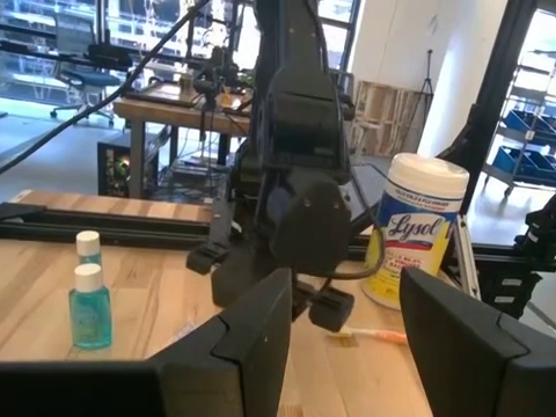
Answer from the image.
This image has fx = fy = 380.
**Question:** Is the toothbrush at (395, 336) located at the right of the gripper, in this picture?
A. No
B. Yes
**Answer:** B

**Question:** Fingertips: closer than 200 millimetres to the white-lidded wipes canister at (425, 183)?
A. Yes
B. No
**Answer:** B

**Question:** How far is it, along the gripper's heading, from the fingertips to the toothbrush at (395, 336)?
A. 934 millimetres
B. 1641 millimetres
C. 532 millimetres
D. 303 millimetres
**Answer:** D

**Question:** Tell me whether the toothbrush at (395, 336) is above or below the gripper axis in the wrist view, and how far.
A. 260 millimetres down
B. 260 millimetres up
**Answer:** A

